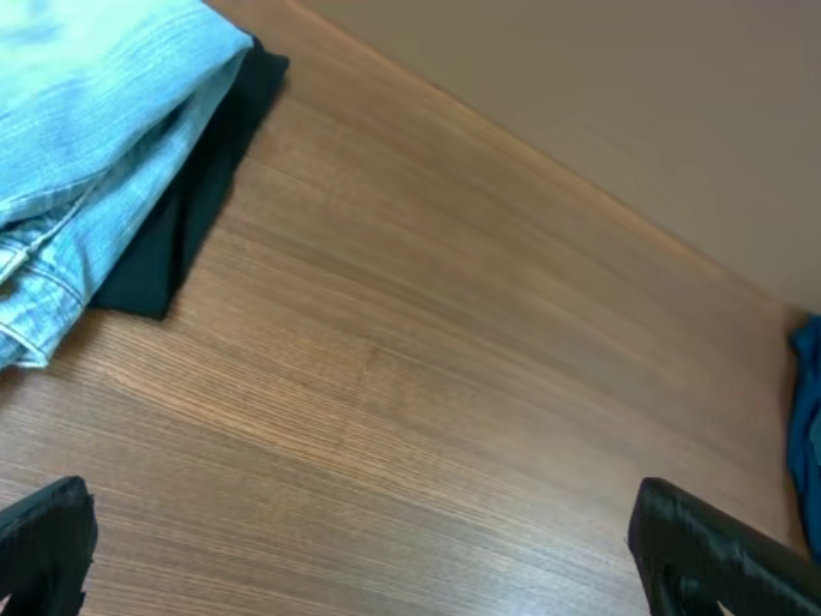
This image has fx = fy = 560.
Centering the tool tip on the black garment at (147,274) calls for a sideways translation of 13.9 cm left.
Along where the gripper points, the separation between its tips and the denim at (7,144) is 23.6 cm.
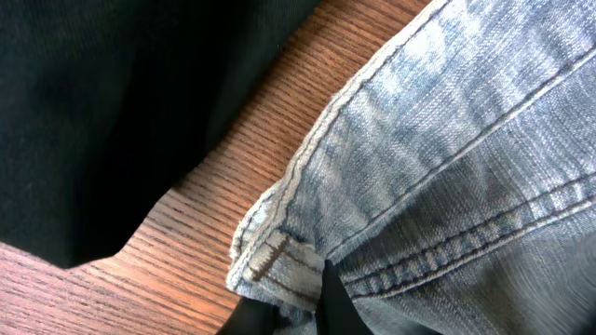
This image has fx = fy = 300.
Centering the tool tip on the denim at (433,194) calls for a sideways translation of 4.4 cm right.
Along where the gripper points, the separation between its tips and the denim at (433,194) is 1.3 cm.
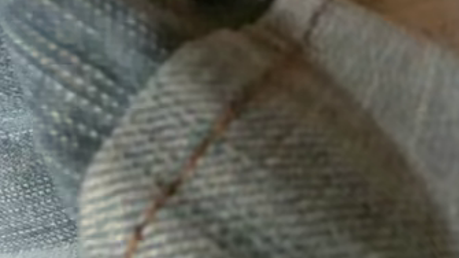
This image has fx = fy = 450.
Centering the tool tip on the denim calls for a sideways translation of 2.9 cm left.
